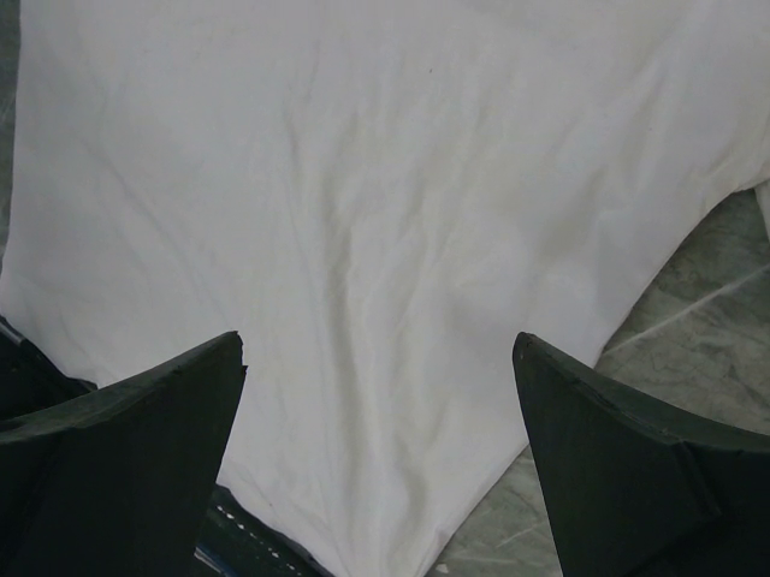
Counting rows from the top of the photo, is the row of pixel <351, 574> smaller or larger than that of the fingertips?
larger
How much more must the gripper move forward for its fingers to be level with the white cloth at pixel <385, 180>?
135 millimeters
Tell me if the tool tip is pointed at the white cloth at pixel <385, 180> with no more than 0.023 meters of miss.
no
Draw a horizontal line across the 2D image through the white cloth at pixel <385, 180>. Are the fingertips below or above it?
below
